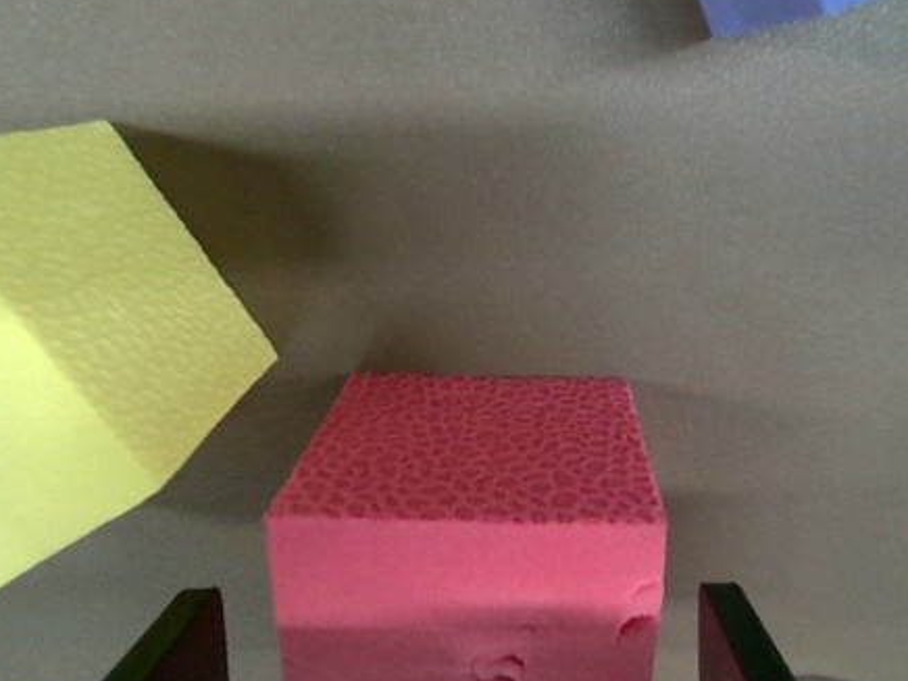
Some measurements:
Q1. Say whether I should move up or down, in my camera's view, to point at the red block at [463, 571]. Answer in a sentence.
A1. Camera frame says up.

